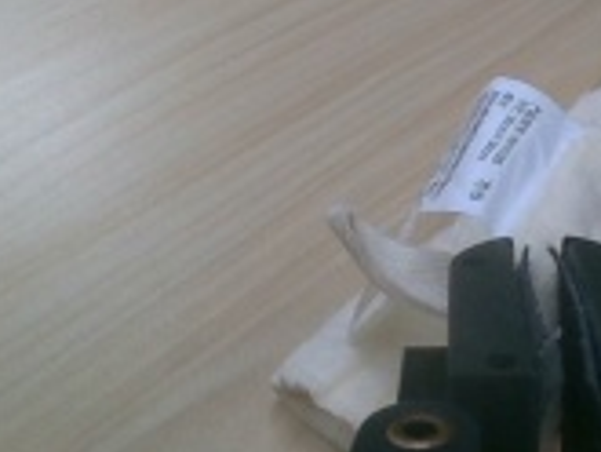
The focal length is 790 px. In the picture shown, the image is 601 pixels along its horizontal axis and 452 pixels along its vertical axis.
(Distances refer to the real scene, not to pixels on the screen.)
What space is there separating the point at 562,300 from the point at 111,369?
13.6 centimetres

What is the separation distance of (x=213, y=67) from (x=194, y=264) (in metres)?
0.089

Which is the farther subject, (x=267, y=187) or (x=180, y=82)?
(x=180, y=82)

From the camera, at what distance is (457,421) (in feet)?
0.231

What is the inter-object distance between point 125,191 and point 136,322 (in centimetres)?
4.9

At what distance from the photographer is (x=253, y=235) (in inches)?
9.14

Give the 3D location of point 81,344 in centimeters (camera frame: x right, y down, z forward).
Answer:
(-5.3, 3.0, 21.0)

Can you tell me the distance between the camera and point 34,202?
0.245 metres

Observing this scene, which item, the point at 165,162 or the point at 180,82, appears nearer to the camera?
the point at 165,162

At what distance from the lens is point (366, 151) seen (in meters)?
0.254

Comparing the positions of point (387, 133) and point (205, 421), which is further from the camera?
point (387, 133)

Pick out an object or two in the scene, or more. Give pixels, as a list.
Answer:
- white care label (493, 143)

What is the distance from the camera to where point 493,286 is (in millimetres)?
91

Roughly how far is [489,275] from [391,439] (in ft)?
0.100

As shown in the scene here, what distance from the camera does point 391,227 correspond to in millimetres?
231

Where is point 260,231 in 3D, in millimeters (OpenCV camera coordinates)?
(-10, 2, 233)

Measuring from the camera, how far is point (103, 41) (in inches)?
11.72

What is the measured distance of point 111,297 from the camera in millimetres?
220
